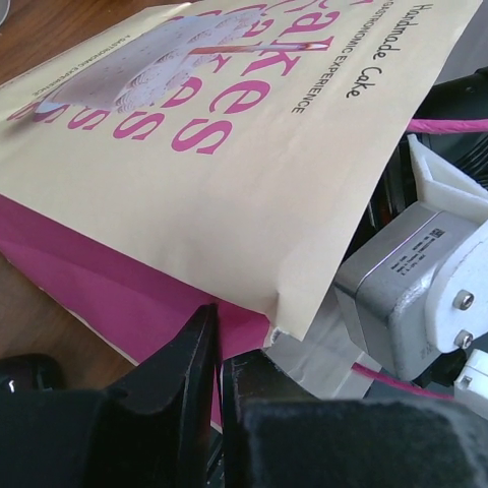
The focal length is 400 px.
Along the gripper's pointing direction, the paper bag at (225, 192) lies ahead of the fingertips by 17 mm.
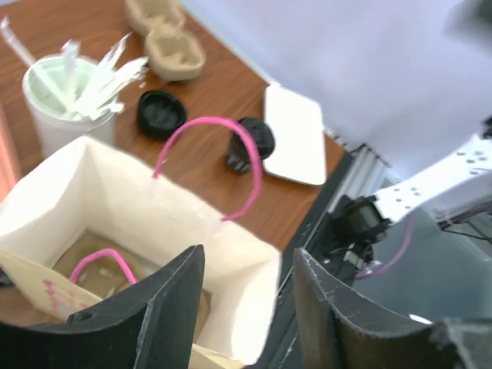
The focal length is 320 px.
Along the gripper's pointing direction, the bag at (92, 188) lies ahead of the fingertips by 156 mm.
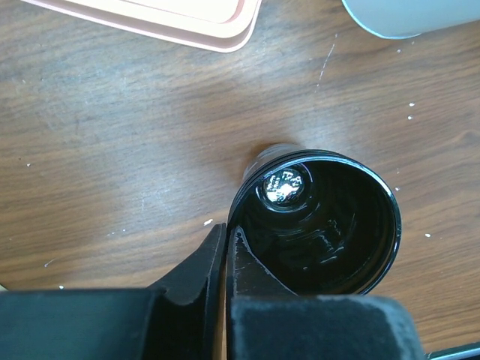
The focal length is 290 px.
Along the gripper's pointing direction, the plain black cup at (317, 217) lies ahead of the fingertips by 34 mm.
